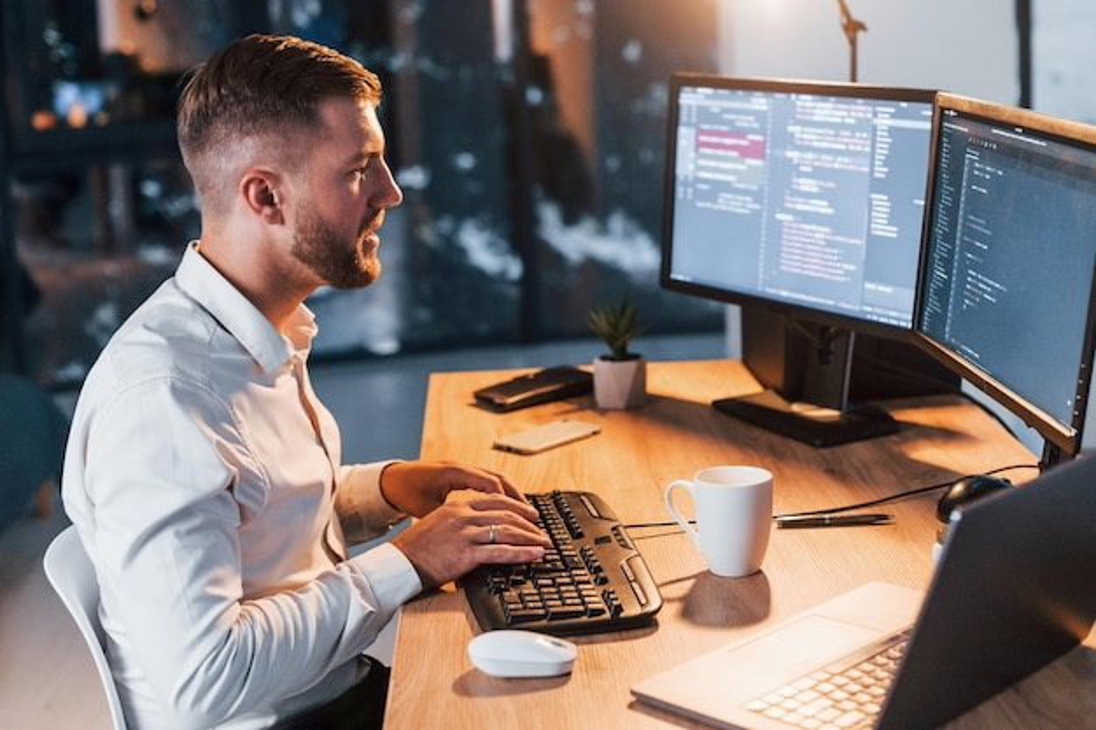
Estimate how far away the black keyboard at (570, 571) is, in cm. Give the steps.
Opposite edges: (458, 582), (655, 582)
Actual size: about 21.0 cm
Size in the image = 655 - 458 = 197 px
Focal length: about 1410 px
Distance from the camera = focal length * actual size / size in the image = 1410 * 21.0 / 197 = 150.3 cm
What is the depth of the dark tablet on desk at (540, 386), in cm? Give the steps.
Opposite edges: (474, 401), (593, 376)
Actual size: about 20.2 cm
Size in the image = sqrt((593 - 474)^2 + (401 - 376)^2) = 122 px
Distance from the camera = focal length * actual size / size in the image = 1410 * 20.2 / 122 = 233.5 cm
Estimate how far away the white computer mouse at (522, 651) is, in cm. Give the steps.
Opposite edges: (467, 654), (577, 654)
Actual size: about 10.3 cm
Size in the image = 577 - 467 = 110 px
Distance from the camera = focal length * actual size / size in the image = 1410 * 10.3 / 110 = 132.0 cm
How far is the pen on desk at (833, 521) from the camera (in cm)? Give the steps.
Opposite edges: (774, 522), (893, 519)
Actual size: about 14.4 cm
Size in the image = sqrt((893 - 774)^2 + (522 - 519)^2) = 119 px
Distance from the camera = focal length * actual size / size in the image = 1410 * 14.4 / 119 = 170.6 cm
